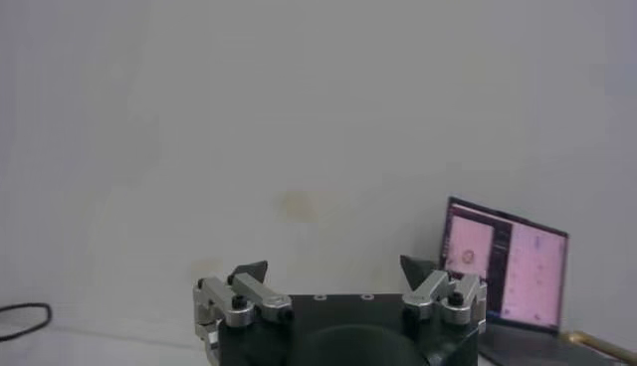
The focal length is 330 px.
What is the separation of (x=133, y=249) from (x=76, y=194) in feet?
0.467

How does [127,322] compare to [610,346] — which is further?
[610,346]

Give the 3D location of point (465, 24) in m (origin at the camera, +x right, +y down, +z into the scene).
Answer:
(0.367, -0.416, 0.840)

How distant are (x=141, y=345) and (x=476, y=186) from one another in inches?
32.39

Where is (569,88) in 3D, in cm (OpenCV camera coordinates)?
(70.1, -28.0, 92.5)

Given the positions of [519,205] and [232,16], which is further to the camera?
[519,205]

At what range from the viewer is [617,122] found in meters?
0.965

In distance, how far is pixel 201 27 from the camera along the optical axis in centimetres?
67.2

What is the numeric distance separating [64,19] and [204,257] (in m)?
0.516

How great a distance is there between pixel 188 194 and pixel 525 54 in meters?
0.928

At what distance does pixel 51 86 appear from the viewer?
1.950ft

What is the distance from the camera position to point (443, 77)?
0.822m

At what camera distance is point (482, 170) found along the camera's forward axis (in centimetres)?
84.9

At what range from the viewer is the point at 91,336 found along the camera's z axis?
591mm

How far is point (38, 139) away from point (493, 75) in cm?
101.6

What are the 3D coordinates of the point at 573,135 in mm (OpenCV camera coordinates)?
(713, -145, 927)

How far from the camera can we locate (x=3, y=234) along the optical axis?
1.867 ft

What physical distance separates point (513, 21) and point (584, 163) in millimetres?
451

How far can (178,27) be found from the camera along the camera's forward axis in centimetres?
66.0

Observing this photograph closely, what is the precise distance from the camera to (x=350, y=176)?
75.4cm

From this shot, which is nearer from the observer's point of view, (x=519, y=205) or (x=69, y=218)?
(x=69, y=218)
